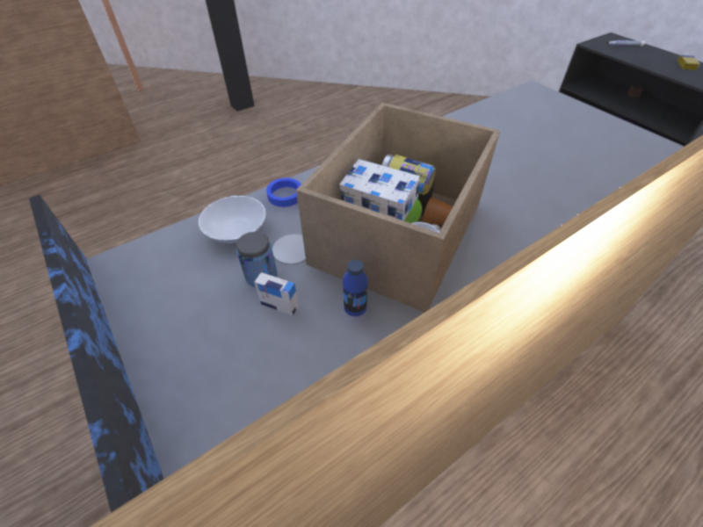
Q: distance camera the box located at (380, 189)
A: 872 millimeters
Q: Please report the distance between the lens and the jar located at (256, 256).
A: 829 millimeters
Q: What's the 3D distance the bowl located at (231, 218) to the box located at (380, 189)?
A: 421 millimeters
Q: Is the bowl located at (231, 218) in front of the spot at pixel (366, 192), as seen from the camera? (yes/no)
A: no
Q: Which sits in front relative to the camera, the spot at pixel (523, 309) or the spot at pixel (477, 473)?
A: the spot at pixel (523, 309)
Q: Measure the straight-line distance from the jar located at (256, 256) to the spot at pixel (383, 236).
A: 269 millimeters
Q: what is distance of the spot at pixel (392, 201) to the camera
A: 852 millimeters
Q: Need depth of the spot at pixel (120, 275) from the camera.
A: 932 millimeters
